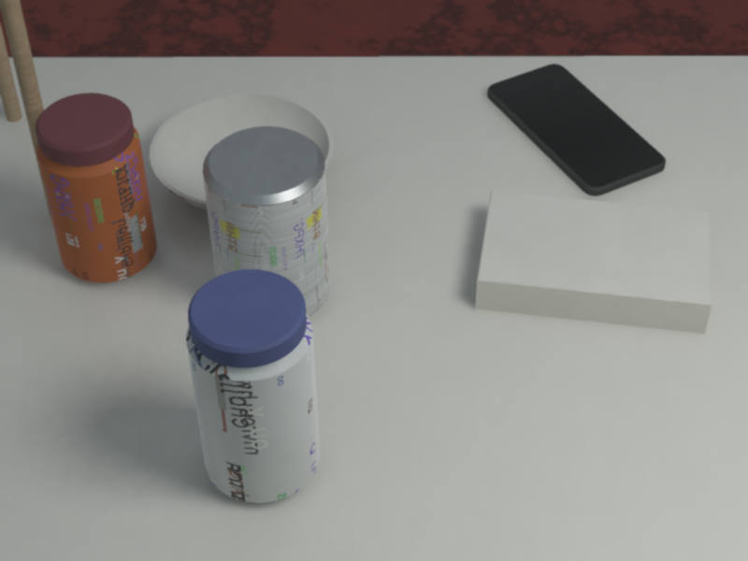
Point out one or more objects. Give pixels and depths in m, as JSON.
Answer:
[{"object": "can", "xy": [270, 208], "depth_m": 0.794}, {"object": "box", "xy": [596, 262], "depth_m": 0.869}]

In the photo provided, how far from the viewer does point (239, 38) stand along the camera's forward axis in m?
2.331

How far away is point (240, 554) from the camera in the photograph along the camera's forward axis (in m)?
0.743

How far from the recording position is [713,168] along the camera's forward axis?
38.50 inches

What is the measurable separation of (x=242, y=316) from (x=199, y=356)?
3.1cm

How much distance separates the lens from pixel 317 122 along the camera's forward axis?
0.975m

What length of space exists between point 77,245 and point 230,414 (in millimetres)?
218

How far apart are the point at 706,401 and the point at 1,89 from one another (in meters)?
0.556

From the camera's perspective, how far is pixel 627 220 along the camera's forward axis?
89.8 cm

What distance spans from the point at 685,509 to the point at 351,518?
18.9 cm

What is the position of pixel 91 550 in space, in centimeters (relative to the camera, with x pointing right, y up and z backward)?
(-15.6, -14.9, -74.7)

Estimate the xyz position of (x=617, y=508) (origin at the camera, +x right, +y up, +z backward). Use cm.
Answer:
(13.7, -12.8, -76.4)

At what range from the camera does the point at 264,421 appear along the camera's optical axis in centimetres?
71.3

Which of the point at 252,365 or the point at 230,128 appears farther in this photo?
the point at 230,128

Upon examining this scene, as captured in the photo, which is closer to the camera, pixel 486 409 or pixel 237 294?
pixel 237 294

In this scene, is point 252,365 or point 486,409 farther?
point 486,409

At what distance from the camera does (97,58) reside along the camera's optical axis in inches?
42.67

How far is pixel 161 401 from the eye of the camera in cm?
82.4
